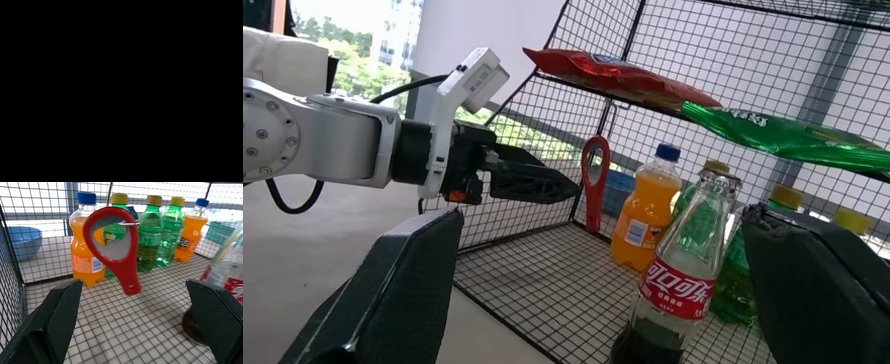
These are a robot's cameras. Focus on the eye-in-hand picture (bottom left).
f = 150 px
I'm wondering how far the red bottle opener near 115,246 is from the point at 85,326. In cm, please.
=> 12.9 cm
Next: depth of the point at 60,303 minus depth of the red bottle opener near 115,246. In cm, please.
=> -8.2 cm
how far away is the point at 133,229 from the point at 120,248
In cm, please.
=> 2.3 cm
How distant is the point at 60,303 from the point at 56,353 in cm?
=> 2.1 cm
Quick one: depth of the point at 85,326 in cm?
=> 21.3 cm
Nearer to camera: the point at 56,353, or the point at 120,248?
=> The point at 56,353
